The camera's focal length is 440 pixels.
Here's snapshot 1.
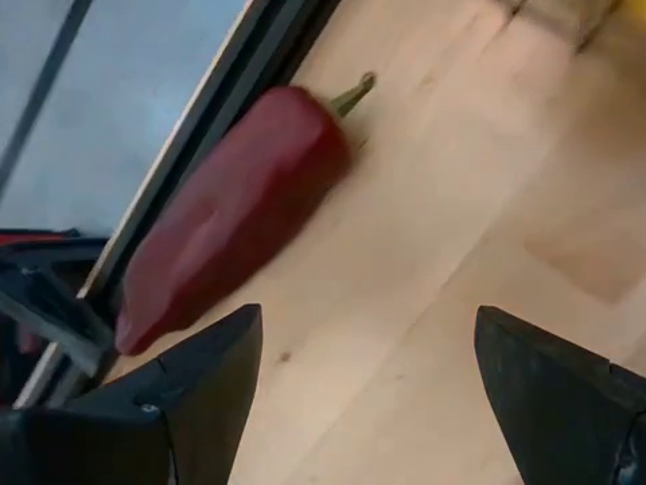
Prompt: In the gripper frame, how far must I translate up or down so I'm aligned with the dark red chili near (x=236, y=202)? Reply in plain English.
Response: Around 0.7 inches up, I think.

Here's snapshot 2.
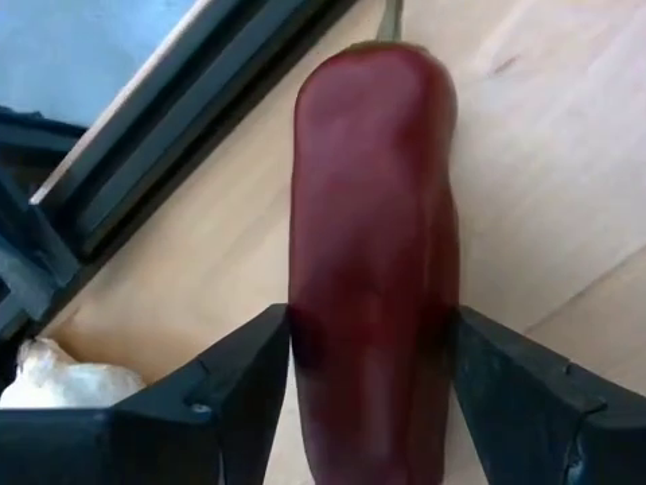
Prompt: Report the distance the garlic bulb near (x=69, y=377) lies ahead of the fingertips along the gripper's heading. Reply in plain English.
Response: About 0.3 inches.

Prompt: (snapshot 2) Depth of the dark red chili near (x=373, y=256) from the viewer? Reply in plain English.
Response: Looks like 3.8 inches.

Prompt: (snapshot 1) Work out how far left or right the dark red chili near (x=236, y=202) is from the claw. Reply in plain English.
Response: Just about 1.7 inches left.

